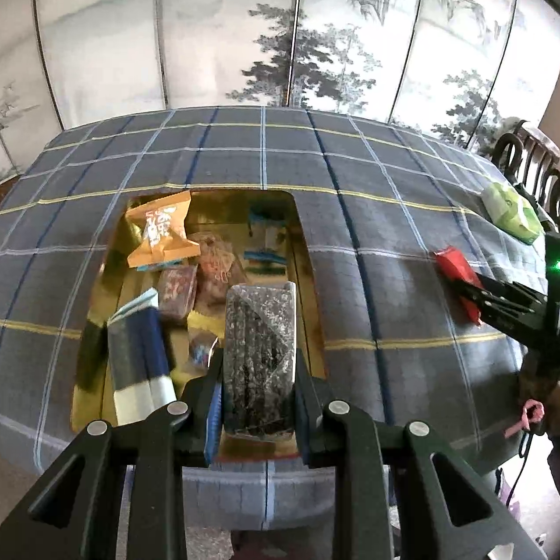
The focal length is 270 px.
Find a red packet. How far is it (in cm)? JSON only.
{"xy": [453, 267], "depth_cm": 25.5}
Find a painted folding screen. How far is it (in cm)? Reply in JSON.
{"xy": [260, 56], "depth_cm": 70.7}
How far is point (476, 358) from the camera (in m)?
0.22
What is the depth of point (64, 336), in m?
0.21
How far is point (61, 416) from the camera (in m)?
0.17
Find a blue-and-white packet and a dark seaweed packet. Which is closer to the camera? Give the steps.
Blue-and-white packet: pixel (138, 359), depth ≈ 18.2 cm
Dark seaweed packet: pixel (260, 340), depth ≈ 10.0 cm
Comparison: 10.0 < 18.2
Answer: dark seaweed packet
